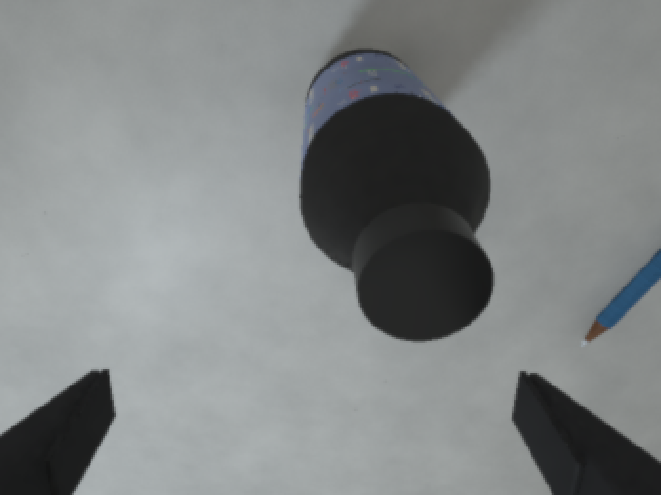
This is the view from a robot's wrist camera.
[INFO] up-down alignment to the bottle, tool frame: Up 4cm.
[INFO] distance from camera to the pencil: 27cm.
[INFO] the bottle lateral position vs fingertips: Right 2cm.
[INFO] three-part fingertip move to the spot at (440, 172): Right 3cm, up 4cm, forward 3cm.
